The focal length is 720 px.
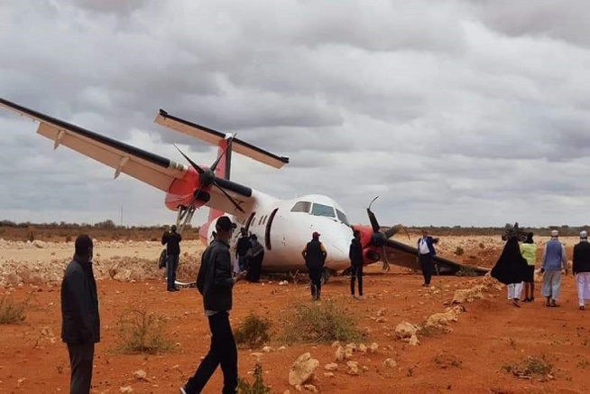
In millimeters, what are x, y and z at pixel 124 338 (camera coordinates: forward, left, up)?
(10703, 2544, -2112)

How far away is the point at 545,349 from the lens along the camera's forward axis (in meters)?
10.8

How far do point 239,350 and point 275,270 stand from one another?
44.0 feet

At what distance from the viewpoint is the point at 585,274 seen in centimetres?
1588

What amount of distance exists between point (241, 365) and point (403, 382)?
2045mm

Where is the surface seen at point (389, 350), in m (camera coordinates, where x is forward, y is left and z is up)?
(10.02, -1.32, -2.14)

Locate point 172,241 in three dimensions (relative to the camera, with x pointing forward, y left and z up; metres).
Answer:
(20.12, 3.44, -1.26)

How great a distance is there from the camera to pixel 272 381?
26.6ft

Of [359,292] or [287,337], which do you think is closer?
[287,337]

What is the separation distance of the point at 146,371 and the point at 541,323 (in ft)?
26.7

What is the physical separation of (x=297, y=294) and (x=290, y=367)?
9658 mm

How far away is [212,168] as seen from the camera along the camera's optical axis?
2273 cm

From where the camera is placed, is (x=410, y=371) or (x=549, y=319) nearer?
(x=410, y=371)

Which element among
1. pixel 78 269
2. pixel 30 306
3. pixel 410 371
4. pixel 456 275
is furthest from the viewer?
pixel 456 275

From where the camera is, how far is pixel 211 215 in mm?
28297

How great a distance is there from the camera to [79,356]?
6.62 m

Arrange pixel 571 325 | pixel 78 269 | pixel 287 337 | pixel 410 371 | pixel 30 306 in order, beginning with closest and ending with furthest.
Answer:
pixel 78 269 → pixel 410 371 → pixel 287 337 → pixel 571 325 → pixel 30 306

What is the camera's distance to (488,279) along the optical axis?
72.7 feet

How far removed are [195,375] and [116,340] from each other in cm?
466

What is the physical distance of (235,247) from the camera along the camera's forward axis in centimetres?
2423

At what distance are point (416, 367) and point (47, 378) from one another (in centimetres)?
455

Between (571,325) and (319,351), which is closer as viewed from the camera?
(319,351)

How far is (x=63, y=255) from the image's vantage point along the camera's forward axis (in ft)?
121
